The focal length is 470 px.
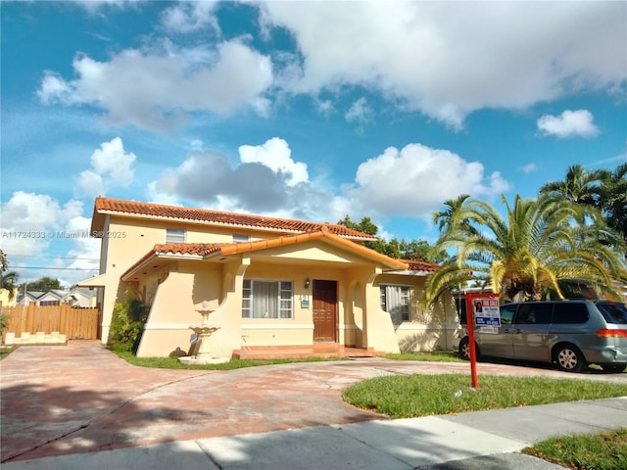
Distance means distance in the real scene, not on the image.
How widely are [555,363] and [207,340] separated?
29.8ft

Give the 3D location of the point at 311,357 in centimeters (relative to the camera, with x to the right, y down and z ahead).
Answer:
(-7, 360, 1376)

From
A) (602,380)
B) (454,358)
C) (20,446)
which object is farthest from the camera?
(454,358)

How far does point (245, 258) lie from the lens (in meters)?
13.6

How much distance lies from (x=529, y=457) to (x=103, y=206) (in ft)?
61.0

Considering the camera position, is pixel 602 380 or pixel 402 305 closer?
pixel 602 380

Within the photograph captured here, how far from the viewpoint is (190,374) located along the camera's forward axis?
10.3 meters

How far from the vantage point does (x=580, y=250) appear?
14.8 meters

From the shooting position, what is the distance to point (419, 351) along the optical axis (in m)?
17.8

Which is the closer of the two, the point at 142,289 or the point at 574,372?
the point at 574,372

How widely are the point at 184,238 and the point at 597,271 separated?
1579 centimetres

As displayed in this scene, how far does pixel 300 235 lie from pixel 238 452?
9908 millimetres

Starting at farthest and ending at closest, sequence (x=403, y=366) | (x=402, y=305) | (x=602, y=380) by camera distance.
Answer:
1. (x=402, y=305)
2. (x=403, y=366)
3. (x=602, y=380)

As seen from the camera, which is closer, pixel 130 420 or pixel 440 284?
pixel 130 420

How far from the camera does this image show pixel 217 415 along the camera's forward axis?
637 centimetres

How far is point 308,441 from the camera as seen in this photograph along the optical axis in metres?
5.21

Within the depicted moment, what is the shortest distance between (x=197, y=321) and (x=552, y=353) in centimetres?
1003

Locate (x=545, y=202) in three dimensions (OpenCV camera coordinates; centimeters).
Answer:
(743, -105, 1506)

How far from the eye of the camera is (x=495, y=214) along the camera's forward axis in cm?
1552

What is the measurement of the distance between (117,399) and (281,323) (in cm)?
841

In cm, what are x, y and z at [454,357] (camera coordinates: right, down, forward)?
(445, 389, 1485)

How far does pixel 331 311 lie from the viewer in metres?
17.0

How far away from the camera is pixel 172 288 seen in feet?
46.8
